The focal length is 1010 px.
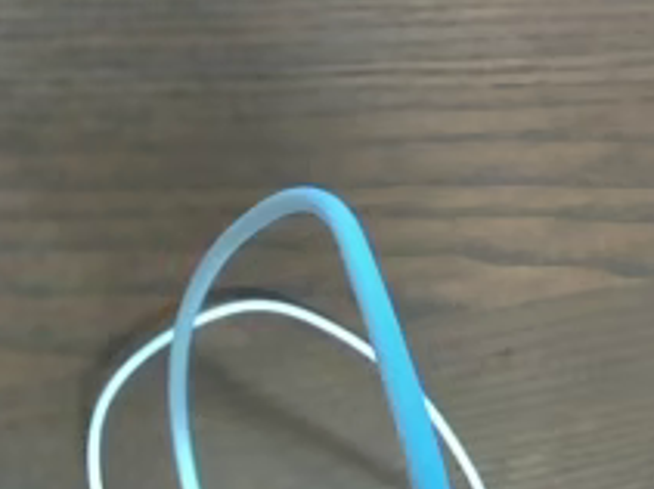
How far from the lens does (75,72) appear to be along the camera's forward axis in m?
0.340

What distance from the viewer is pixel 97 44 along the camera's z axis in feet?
1.131

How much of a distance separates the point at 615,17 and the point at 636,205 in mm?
77

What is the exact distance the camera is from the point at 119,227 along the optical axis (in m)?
0.326

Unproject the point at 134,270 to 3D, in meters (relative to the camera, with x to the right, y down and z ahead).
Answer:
(-0.058, 0.009, 0.322)

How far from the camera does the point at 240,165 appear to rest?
339 mm

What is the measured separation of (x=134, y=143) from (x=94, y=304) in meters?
0.055

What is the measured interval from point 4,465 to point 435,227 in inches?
5.98

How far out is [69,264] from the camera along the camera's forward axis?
1.049 feet

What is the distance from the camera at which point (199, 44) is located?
350mm

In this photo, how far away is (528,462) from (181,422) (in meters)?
0.110

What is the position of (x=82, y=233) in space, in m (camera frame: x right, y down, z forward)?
(-0.074, -0.003, 0.323)

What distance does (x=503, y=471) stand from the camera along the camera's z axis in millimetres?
318

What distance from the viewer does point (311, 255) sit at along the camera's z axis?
33.2 cm

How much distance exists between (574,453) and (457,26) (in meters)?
0.159

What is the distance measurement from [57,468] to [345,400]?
8.7 centimetres

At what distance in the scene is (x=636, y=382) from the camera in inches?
13.15

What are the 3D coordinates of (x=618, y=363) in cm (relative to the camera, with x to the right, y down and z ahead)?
(10.0, 4.1, 33.6)
